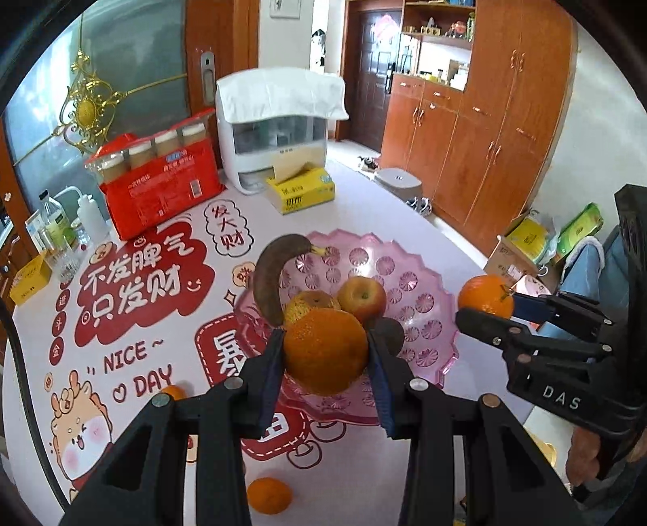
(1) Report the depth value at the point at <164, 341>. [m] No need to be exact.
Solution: around 0.31 m
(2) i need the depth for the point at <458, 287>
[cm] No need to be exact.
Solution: around 41 cm
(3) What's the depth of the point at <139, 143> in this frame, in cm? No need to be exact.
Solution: around 37 cm
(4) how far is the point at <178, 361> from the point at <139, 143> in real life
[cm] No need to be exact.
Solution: around 45 cm
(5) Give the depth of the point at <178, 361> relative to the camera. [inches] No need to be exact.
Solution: around 11 in
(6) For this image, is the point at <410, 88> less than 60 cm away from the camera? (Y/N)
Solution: N
